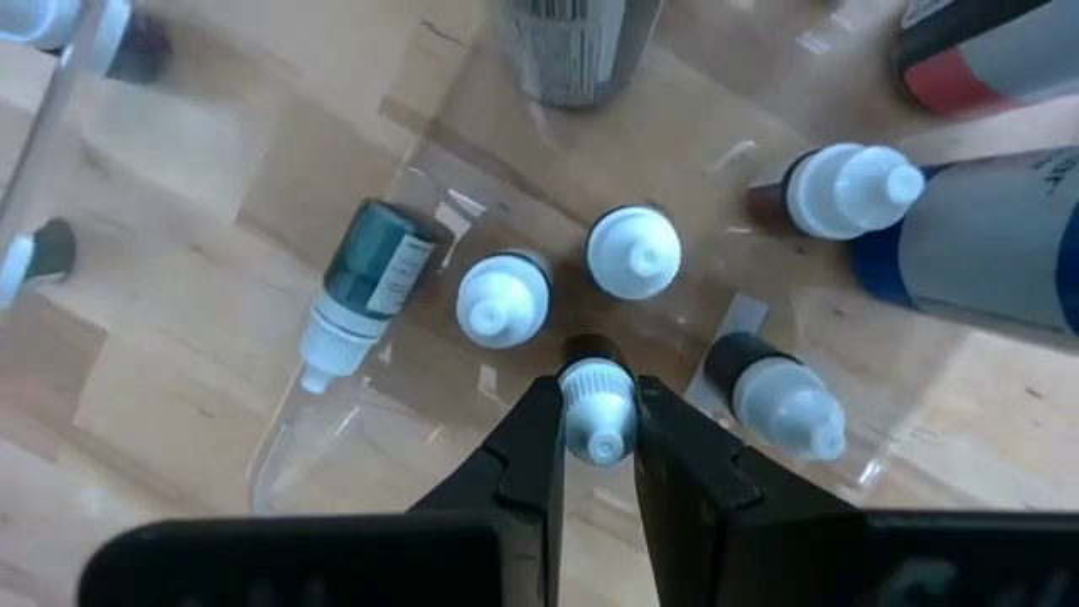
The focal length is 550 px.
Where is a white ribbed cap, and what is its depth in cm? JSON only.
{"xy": [788, 407], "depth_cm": 10.0}
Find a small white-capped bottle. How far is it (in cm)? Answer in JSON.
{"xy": [503, 294], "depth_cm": 9.7}
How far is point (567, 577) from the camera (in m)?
0.15
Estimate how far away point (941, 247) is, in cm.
10.2
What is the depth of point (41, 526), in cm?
15.9
